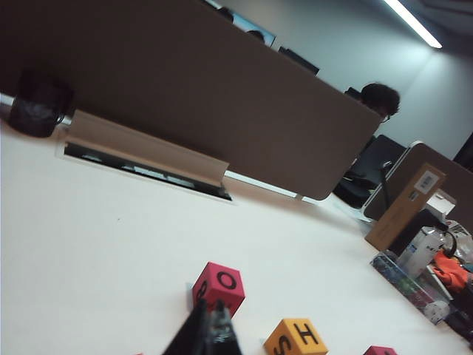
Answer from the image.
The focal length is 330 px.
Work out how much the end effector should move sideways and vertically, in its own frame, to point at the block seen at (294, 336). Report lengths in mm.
Move the gripper 72 mm right and 299 mm down.
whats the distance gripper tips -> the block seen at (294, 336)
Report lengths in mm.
Distance is 372 mm.
